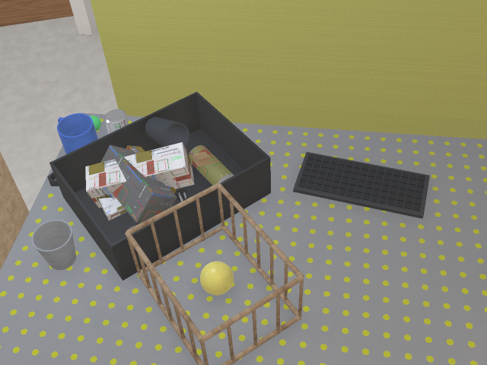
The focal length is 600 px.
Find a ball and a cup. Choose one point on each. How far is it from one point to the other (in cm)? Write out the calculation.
Ball: pixel (216, 278), depth ≈ 118.5 cm
Cup: pixel (172, 134), depth ≈ 143.9 cm
Gap across the image ≈ 33.0 cm
Depth gap = 143.9 - 118.5 = 25.4 cm
Straight-line distance = sqrt(gap across the image^2 + depth gap^2) = sqrt(33.0^2 + 25.4^2) = 41.6 cm
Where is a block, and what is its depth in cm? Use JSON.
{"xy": [202, 159], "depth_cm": 138.5}
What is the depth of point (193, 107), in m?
1.515
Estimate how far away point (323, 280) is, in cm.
124.6
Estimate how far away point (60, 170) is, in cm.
137.2
